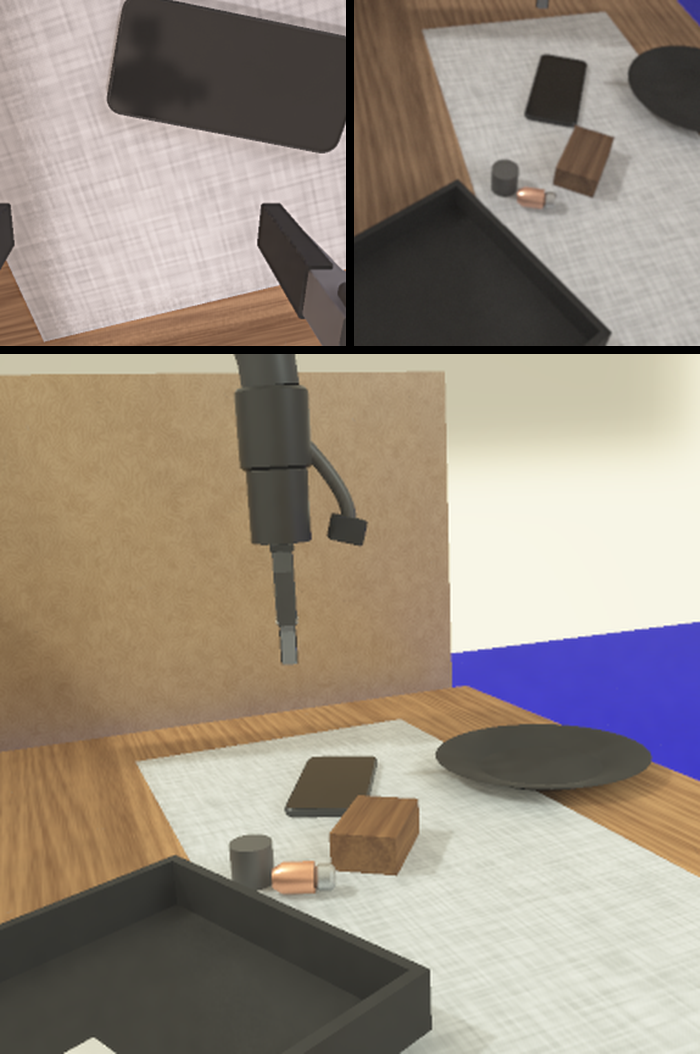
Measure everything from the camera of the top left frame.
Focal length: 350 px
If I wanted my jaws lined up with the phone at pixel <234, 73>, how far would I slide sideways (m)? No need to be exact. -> 0.06 m right or so.
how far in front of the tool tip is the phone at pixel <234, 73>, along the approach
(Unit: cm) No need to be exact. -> 11 cm in the pointing direction.
